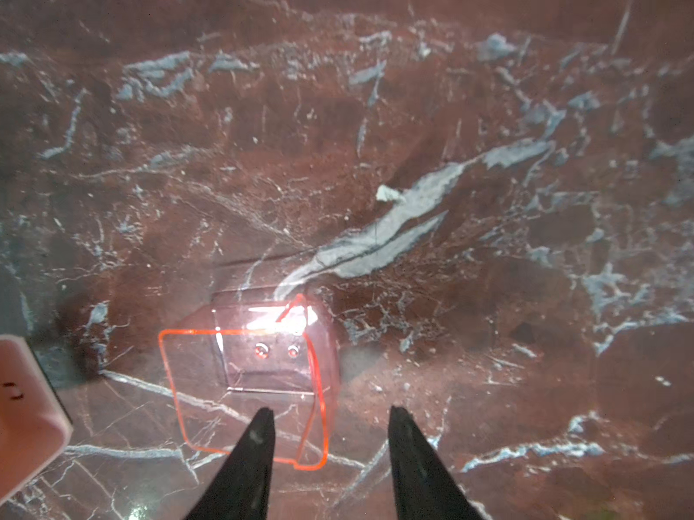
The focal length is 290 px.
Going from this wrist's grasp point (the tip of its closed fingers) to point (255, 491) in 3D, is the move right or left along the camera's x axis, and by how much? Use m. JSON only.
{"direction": "left", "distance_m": 0.018}

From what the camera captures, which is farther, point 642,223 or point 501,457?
point 501,457

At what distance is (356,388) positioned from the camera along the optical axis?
0.14 m

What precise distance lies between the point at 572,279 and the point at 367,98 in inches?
3.87

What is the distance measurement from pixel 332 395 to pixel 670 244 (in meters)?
0.14

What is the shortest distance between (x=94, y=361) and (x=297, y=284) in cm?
12.2

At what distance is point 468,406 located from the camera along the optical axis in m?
0.13

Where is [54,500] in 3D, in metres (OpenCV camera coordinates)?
(-0.191, 0.146, 0.181)

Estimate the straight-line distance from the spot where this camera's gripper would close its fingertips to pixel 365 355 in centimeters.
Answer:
3.9

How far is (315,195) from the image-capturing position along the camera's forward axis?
11.5cm

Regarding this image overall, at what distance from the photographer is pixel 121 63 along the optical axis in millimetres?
109

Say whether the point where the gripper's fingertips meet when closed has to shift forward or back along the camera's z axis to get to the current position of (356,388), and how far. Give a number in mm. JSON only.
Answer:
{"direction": "forward", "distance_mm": 40}

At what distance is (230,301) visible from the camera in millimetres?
131

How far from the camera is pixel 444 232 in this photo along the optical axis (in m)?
0.11

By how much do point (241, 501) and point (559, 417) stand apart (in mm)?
131

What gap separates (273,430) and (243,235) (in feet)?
0.23

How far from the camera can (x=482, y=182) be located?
0.356ft

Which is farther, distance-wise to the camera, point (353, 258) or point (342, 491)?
point (342, 491)

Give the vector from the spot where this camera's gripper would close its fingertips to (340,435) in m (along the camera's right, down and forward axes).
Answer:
(0.002, 0.030, 0.048)

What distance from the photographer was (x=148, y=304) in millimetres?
136

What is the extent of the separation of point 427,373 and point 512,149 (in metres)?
0.09

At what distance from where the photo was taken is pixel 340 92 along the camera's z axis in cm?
10.5

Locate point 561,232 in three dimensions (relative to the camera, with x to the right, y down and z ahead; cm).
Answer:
(7.7, -0.9, 11.0)

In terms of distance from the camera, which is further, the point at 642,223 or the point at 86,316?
the point at 86,316

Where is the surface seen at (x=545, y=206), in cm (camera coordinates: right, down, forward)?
(7.0, -1.8, 10.9)
